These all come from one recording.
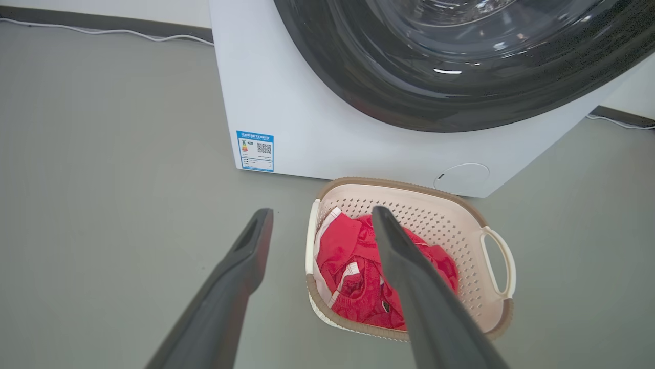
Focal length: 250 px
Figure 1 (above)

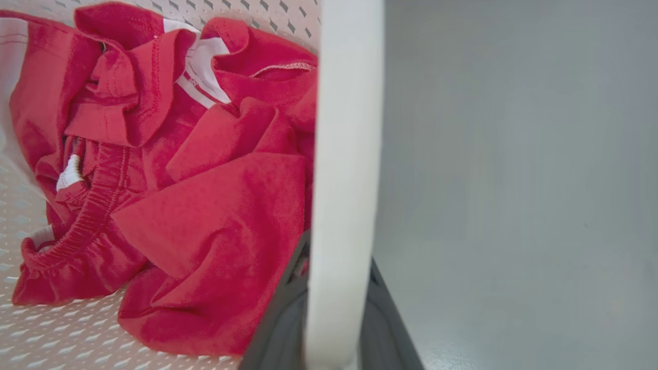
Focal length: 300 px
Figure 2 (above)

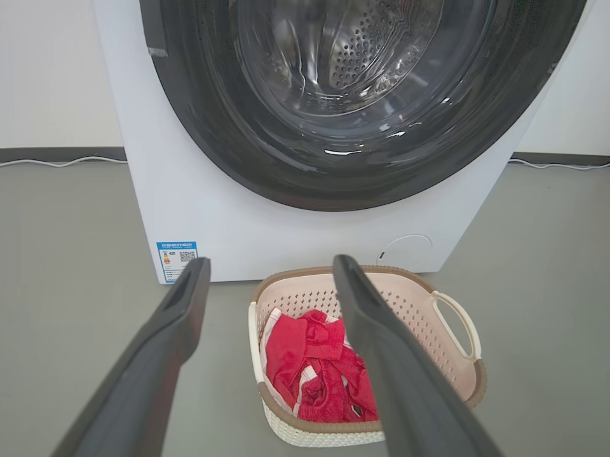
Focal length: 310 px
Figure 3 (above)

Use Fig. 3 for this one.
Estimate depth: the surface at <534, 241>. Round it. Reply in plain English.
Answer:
The depth of the surface at <534, 241> is 0.84 metres.
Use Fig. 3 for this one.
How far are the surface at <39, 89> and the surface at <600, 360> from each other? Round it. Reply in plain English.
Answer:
The direct distance between the surface at <39, 89> and the surface at <600, 360> works out to 1.32 metres.
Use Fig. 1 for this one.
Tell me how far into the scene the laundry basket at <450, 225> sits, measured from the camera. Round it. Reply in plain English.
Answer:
Judging by eye, the laundry basket at <450, 225> is 0.44 metres from the camera.
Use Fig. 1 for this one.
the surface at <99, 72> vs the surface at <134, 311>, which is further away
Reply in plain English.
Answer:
Between the surface at <99, 72> and the surface at <134, 311>, the one lying at greater depth is the surface at <99, 72>.
